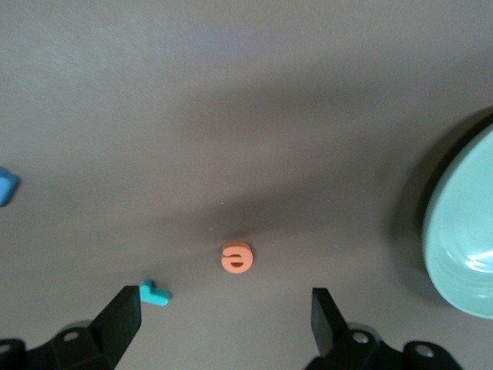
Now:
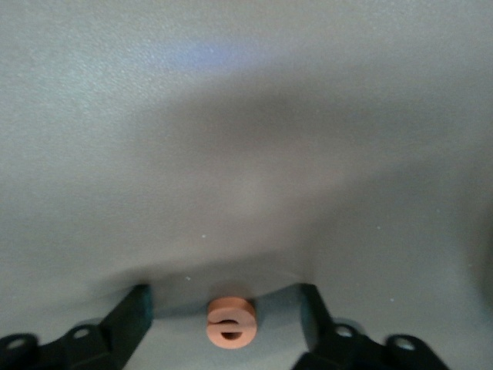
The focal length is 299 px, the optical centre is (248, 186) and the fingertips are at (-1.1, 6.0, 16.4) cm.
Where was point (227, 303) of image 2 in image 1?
[236, 244]
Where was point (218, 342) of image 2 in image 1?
[228, 268]
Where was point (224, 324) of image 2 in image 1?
[233, 257]
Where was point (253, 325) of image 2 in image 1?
[251, 259]
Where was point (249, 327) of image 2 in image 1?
[248, 260]
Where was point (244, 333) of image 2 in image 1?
[245, 263]
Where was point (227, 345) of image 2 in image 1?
[233, 271]
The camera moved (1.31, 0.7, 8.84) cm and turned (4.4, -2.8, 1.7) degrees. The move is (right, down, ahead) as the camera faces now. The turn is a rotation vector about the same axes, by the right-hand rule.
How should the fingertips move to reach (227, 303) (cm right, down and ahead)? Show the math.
In image 1: (236, 244)
Lens distortion: small
Corrected for the turn = (236, 244) rotated by (-4.4, 2.8, -1.7) degrees = (253, 268)
Shift in y = 268 - 303 = -35 px
Pixels from centre = 268 - 186 = 82 px
Depth = (focal length * move down - pixels from centre * move ahead) / shift = (299 * 0.7 - 82 * 8.84) / (-35) = (209.3 - 724.88) / (-35) = -515.58 / (-35) = 14.7 cm
Right of the camera = (x - centre x) * depth / focal length = (227 - 248) * 14.7 / 299 = -1.0 cm
Down from the camera = (y - centre y) * depth / focal length = (303 - 186) * 14.7 / 299 = 5.8 cm
From the fingertips = (right, down, depth) - fingertips = (-1.0, 5.8, 14.7) - (-1.1, 6.0, 16.4) = (0.1, -0.2, -1.7) cm
Between the fingers? yes
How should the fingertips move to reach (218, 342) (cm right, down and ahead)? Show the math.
In image 1: (228, 268)
Lens distortion: small
Corrected for the turn = (228, 268) rotated by (-4.4, 2.8, -1.7) degrees = (245, 293)
Shift in y = 293 - 342 = -49 px
Pixels from centre = 293 - 186 = 107 px
Depth = (focal length * move down - pixels from centre * move ahead) / shift = (299 * 0.7 - 107 * 8.84) / (-49) = (209.3 - 945.88) / (-49) = -736.58 / (-49) = 15.0 cm
Right of the camera = (x - centre x) * depth / focal length = (218 - 248) * 15.0 / 299 = -1.5 cm
Down from the camera = (y - centre y) * depth / focal length = (342 - 186) * 15.0 / 299 = 7.8 cm
From the fingertips = (right, down, depth) - fingertips = (-1.5, 7.8, 15.0) - (-1.1, 6.0, 16.4) = (-0.4, 1.8, -1.4) cm
Between the fingers? maybe
